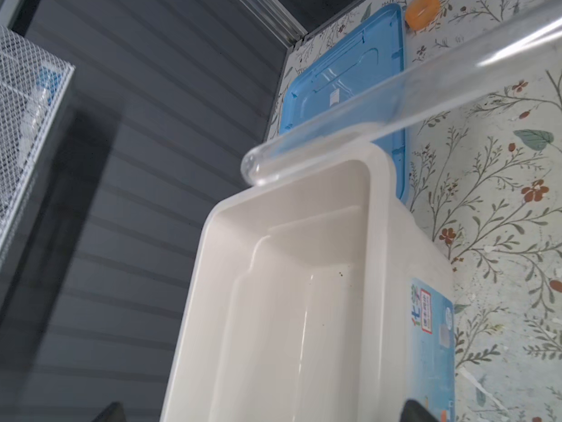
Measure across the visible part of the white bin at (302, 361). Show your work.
Physical size ≈ 25.6 cm
Opposite edges: (181, 329), (451, 329)
Apparent size = 451 - 181 = 270 px
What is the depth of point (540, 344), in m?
0.236
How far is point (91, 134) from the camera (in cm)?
49.6
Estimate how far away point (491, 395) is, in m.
0.250
